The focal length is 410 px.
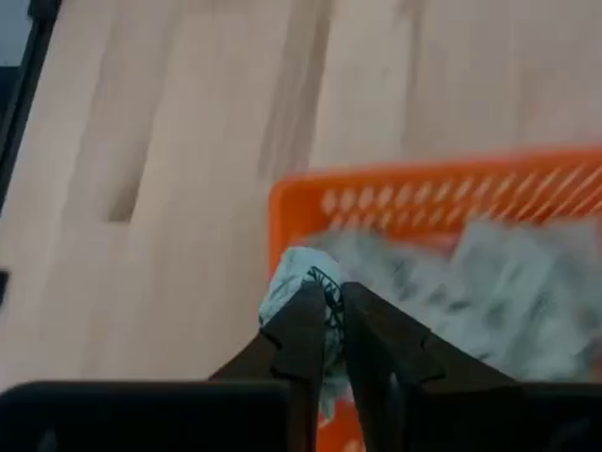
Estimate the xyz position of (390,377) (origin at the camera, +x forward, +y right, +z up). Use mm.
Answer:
(69, 15, -26)

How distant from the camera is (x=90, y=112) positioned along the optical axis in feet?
0.79

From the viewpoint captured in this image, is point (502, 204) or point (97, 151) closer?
point (502, 204)

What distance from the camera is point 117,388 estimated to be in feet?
0.11

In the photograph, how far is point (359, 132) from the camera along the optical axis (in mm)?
203

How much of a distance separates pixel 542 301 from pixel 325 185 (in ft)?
0.30

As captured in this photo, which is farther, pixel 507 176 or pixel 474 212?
pixel 474 212

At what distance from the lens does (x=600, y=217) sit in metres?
0.17

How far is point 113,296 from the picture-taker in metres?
0.21

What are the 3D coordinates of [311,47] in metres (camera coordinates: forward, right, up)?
(0.218, 0.006, 0.096)

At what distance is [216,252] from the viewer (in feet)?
0.68

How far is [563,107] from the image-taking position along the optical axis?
0.610 feet

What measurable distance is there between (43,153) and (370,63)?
198mm

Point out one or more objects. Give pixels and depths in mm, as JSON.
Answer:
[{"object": "sachet", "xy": [300, 274], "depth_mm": 113}]

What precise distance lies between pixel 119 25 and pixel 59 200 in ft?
0.37

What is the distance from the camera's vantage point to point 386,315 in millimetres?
84

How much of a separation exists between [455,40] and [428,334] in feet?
0.58

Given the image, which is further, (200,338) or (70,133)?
(70,133)
